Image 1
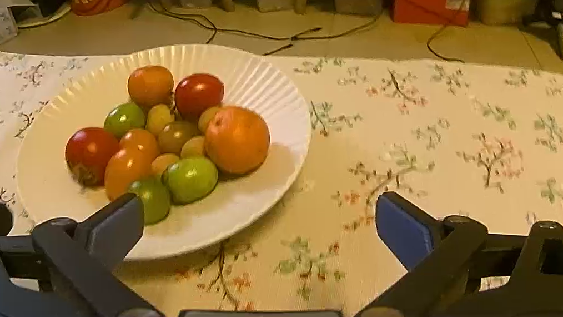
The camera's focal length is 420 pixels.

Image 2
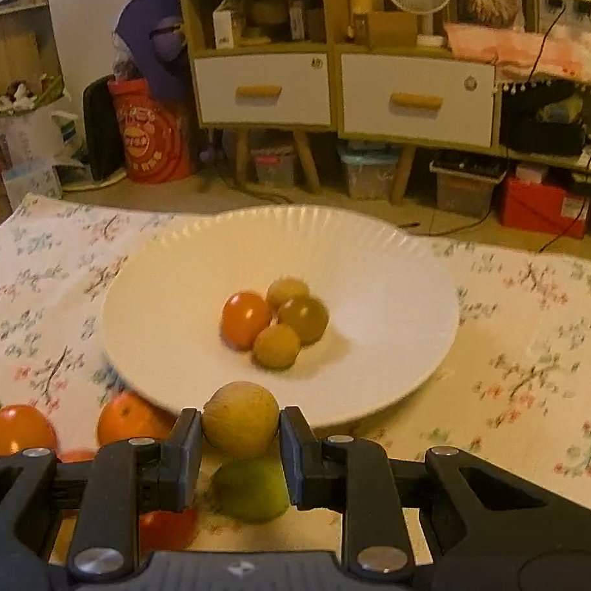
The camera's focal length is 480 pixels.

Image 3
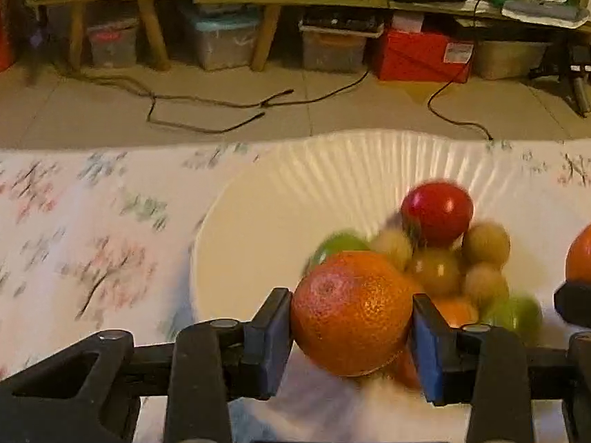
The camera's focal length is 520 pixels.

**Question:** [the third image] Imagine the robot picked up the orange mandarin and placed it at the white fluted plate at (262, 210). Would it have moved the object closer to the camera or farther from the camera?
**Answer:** farther

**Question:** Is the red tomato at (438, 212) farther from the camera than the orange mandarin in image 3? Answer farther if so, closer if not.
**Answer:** farther

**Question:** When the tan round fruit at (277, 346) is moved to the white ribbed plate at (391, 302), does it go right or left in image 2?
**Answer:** right

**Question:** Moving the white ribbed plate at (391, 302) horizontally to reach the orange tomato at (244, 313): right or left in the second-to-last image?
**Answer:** left

